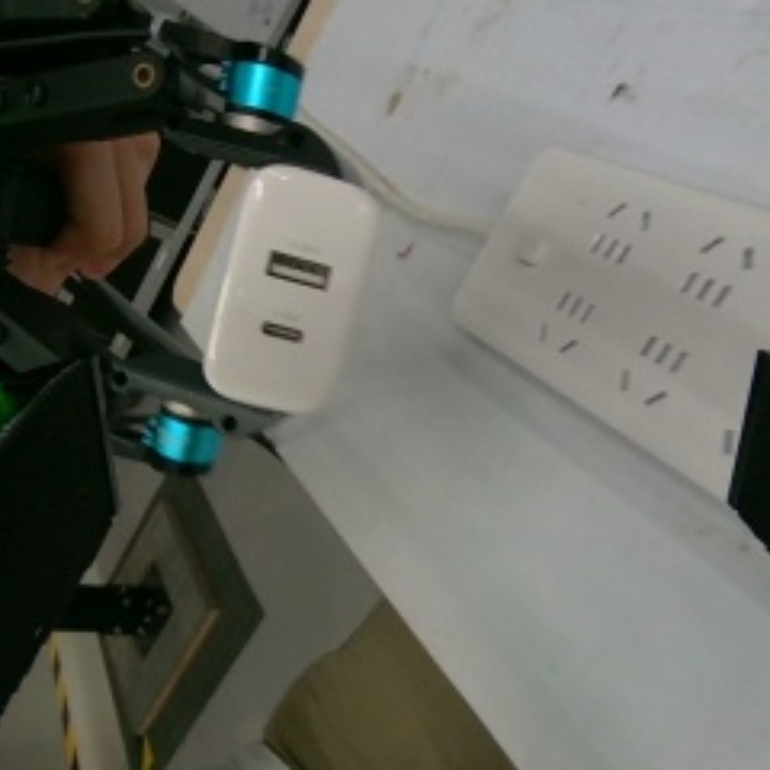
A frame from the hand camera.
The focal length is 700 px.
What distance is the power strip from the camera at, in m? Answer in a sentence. The power strip appears at a camera distance of 0.252 meters.
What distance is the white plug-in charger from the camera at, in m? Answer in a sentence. The white plug-in charger appears at a camera distance of 0.143 meters.
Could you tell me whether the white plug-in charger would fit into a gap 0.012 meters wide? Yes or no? no
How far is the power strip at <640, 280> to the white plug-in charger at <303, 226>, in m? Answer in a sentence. Taking depth into account, the power strip at <640, 280> and the white plug-in charger at <303, 226> are 0.159 meters apart.
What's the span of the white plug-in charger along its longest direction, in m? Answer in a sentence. Along its longest axis, the white plug-in charger measures 0.050 meters.
